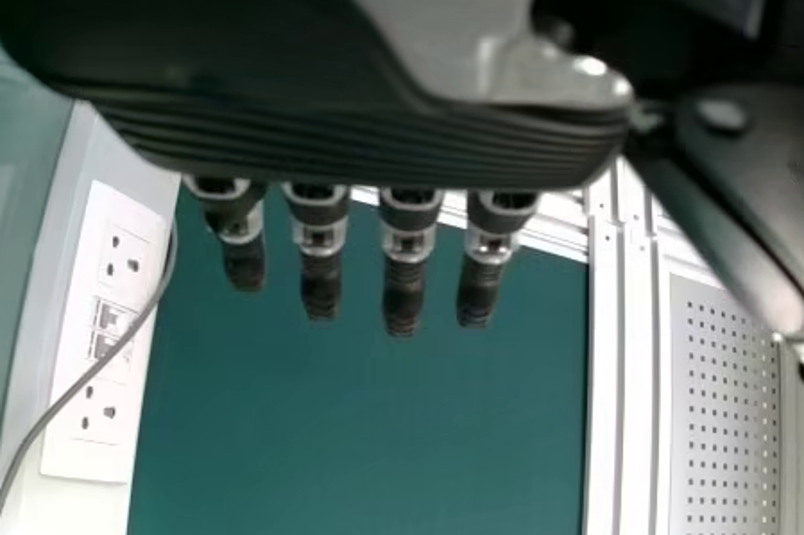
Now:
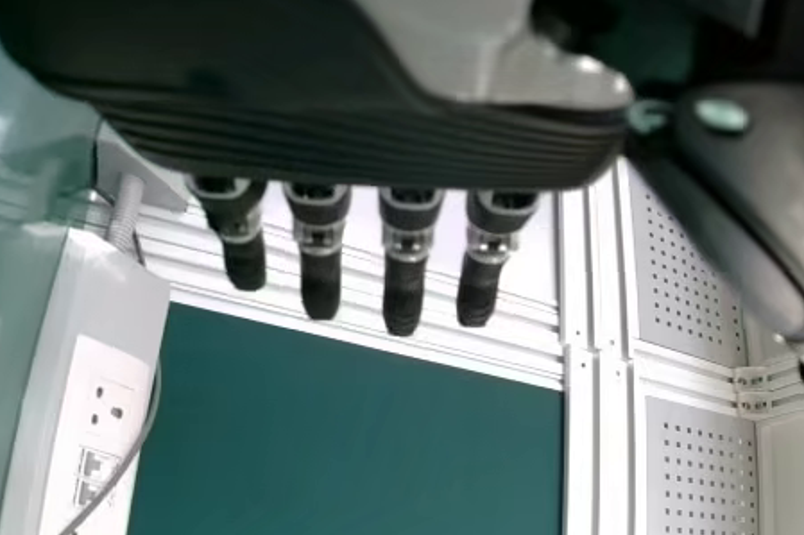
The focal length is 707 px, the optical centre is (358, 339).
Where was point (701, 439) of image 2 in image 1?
[724, 321]
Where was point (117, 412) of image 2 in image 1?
[133, 264]
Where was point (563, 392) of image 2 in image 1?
[587, 265]
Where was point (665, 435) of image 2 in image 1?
[688, 314]
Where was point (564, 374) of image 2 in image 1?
[589, 246]
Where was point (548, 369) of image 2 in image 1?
[573, 240]
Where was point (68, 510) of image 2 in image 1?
[83, 363]
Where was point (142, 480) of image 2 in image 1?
[159, 340]
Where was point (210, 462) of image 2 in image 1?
[229, 320]
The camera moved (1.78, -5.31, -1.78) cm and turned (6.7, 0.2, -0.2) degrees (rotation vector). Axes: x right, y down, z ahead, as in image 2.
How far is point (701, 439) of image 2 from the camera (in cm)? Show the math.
Match in image 1: (724, 321)
Lens distortion: too large to triangulate
Depth by eye: about 81.7 cm
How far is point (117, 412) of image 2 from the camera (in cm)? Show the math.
Match in image 1: (133, 264)
Lens distortion: too large to triangulate
Depth by eye: about 52.4 cm
